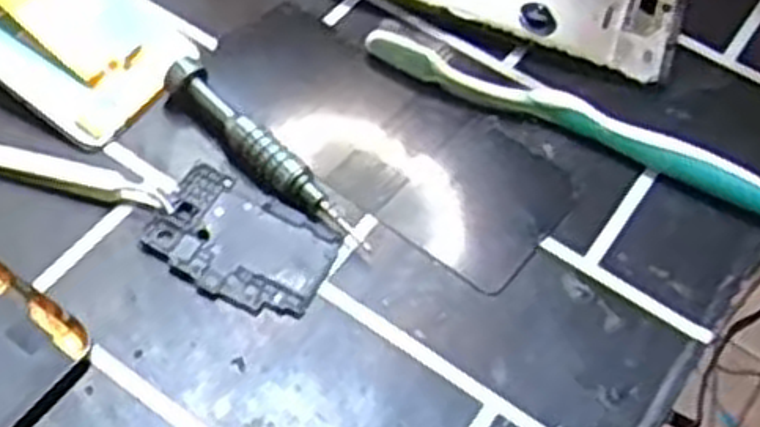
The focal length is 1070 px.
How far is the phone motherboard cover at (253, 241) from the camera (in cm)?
39.5
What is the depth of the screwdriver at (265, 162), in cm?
41.4
